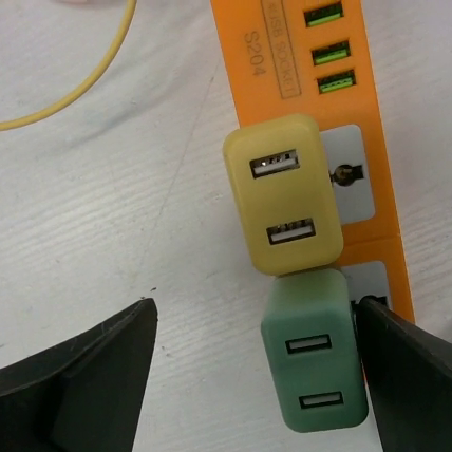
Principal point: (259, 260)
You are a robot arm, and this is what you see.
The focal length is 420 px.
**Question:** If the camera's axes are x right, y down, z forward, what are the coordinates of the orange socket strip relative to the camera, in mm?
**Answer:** (13, -62, 124)

